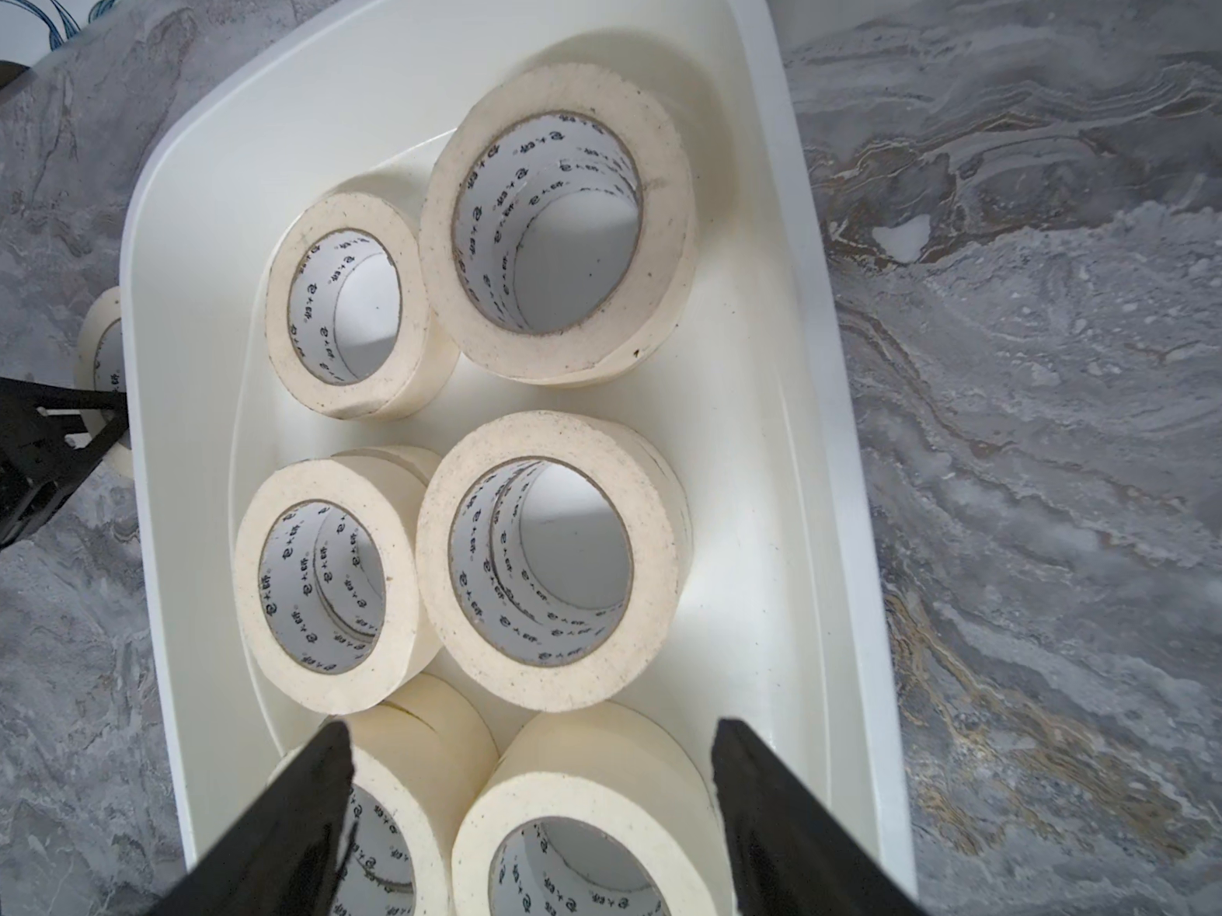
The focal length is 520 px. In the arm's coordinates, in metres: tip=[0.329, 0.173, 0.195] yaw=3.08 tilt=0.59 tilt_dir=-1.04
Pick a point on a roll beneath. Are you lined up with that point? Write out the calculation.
Roll beneath: pixel (331, 613)
Going straight down, the gripper lands at: (642, 603)
Gap right in the picture ~ -0.188 m
Gap up in the picture ~ -0.033 m
Picture right, in the arm's axes = (cos(yaw), sin(yaw)) = (cos(3.08), sin(3.08)) = (-0.998, 0.062)
Picture up, in the arm's axes = (-sin(yaw), cos(yaw)) = (-0.062, -0.998)
Move = gap right * picture right + gap up * picture up = -0.188 * (-0.998, 0.062) + (-0.033) * (-0.062, -0.998) = (0.190, 0.021) m
Goal = tip + move = (0.329, 0.173) + (0.190, 0.021) = (0.519, 0.194) m
Length of the move = sqrt(0.190**2 + 0.021**2) = 0.191 m
Lined up (within 0.02 m)? 0.191 >= 0.02, so no
